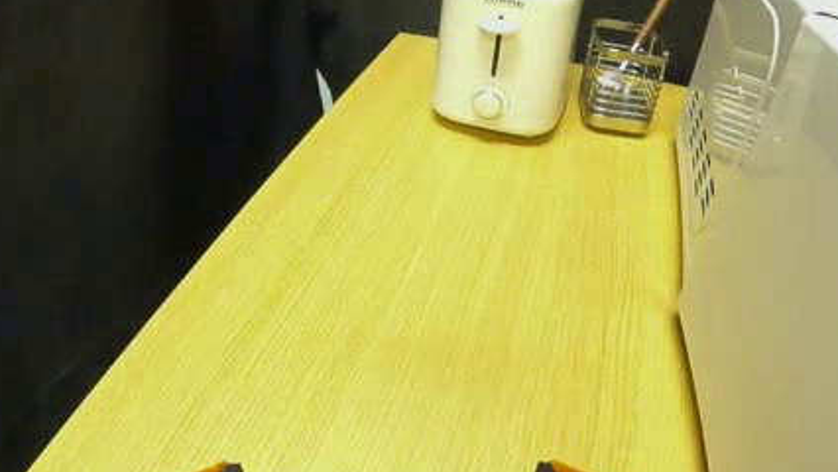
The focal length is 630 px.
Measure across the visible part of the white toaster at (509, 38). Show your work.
Real size ≈ 11.8 cm
Endpoints: (439, 27), (573, 48)
Apparent size = √((573 - 439)² + (48 - 27)²) = 136 px
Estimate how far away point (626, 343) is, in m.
0.378
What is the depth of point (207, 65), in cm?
62.3
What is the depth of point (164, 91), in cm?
53.2
